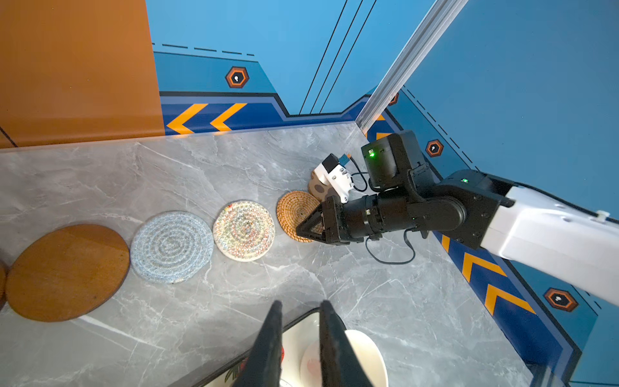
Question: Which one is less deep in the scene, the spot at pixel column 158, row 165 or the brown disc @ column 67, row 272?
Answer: brown disc @ column 67, row 272

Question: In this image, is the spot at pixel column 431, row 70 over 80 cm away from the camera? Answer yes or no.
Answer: no

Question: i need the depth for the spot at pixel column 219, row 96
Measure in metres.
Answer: 0.438

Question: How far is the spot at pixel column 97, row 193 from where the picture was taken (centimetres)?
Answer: 33.0

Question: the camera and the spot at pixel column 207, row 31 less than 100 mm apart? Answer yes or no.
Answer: no

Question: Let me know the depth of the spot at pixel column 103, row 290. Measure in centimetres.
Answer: 26.9

